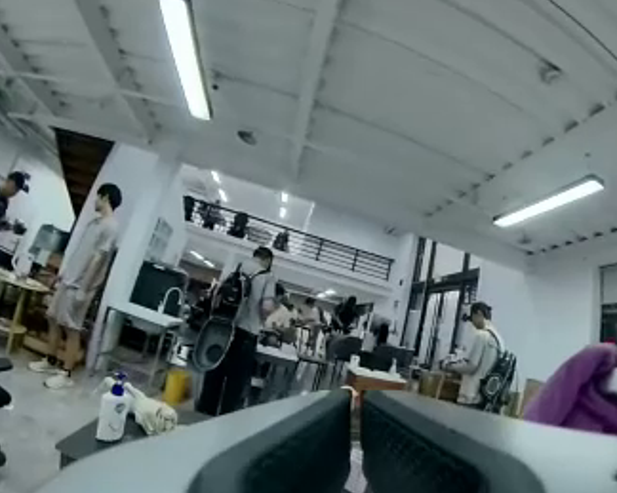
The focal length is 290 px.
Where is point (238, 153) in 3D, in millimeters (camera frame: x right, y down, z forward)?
(-872, -1152, 3473)

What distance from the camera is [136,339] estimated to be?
9.665 ft

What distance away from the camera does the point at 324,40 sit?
1524 millimetres

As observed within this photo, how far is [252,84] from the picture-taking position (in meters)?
2.289

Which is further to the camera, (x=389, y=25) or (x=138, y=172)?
(x=138, y=172)

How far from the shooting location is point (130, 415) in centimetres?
70.8

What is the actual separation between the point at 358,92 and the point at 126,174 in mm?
3088

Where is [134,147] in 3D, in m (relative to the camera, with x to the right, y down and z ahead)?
(-2.327, -1.303, 3.486)

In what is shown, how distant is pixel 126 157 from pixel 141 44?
1.802 meters

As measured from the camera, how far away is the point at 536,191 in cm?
235.5

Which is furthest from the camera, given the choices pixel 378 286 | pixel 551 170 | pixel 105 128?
pixel 378 286

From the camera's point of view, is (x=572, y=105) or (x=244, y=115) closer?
(x=572, y=105)

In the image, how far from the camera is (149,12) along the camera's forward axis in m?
1.713

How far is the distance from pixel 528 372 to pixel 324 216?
166.85 inches

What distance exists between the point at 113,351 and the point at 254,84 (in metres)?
3.029

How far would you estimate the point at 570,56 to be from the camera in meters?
1.082

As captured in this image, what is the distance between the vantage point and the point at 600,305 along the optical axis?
8.312 feet

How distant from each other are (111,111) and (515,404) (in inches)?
268.08

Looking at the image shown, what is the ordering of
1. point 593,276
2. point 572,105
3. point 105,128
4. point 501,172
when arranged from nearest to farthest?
point 572,105
point 501,172
point 593,276
point 105,128

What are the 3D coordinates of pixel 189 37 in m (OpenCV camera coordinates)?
(-0.787, -1.324, 1.564)

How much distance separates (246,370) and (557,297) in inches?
161.50

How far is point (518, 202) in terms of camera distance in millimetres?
2627

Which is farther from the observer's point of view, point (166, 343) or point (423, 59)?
point (166, 343)
